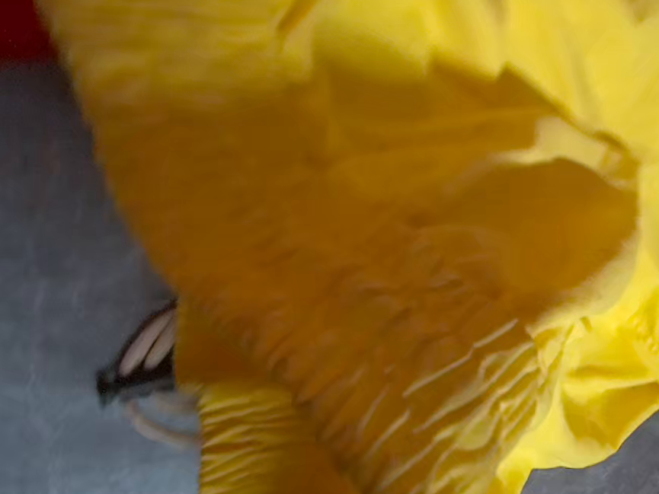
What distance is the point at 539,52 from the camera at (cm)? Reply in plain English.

Somewhere near 25.5 cm.

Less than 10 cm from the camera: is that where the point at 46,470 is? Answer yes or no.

No.

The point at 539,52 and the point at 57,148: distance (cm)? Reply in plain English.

roughly 21.6 cm

